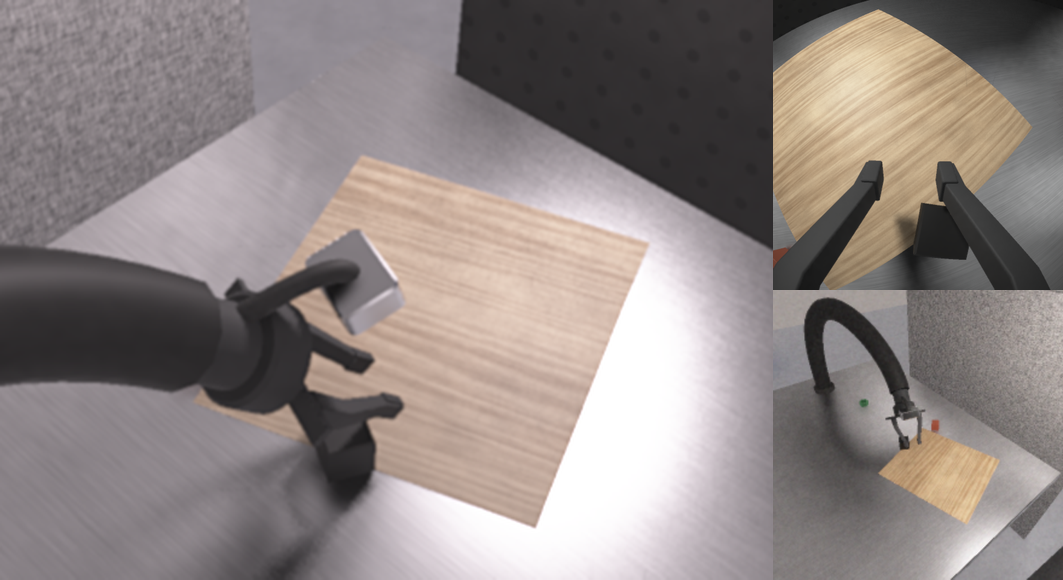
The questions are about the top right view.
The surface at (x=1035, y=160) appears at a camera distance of 0.139 m.
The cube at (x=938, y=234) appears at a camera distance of 0.089 m.
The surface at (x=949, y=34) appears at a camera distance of 0.194 m.
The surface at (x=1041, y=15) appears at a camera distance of 0.259 m.
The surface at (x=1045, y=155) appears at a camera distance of 0.141 m.
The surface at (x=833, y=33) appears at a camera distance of 0.198 m.
